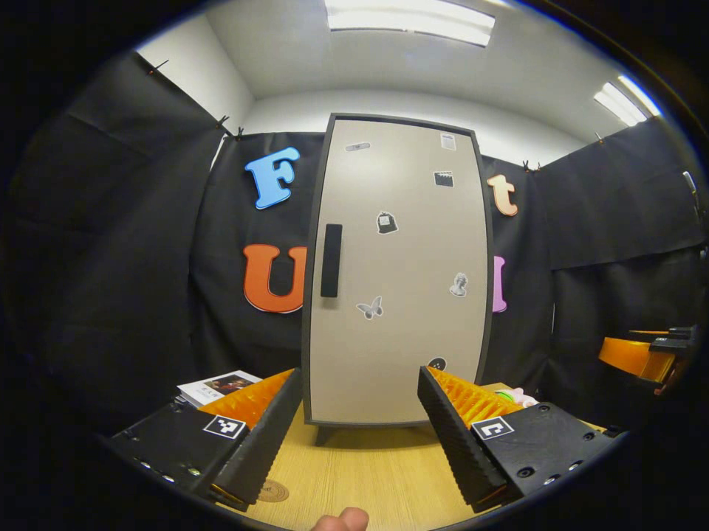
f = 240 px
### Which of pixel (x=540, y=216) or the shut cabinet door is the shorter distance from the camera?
The shut cabinet door.

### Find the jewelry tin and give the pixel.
Jewelry tin not visible.

